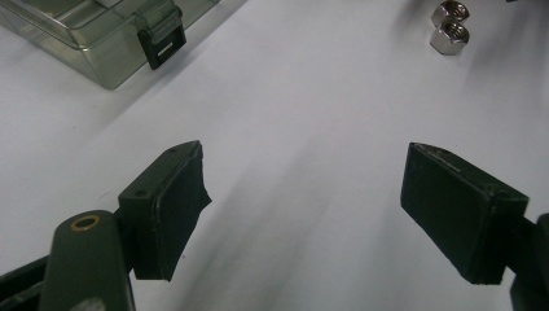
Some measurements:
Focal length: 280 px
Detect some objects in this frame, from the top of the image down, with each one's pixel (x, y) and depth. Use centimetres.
metal hex nut: [451, 36], 19.3 cm
clear plastic box: [105, 42], 12.8 cm

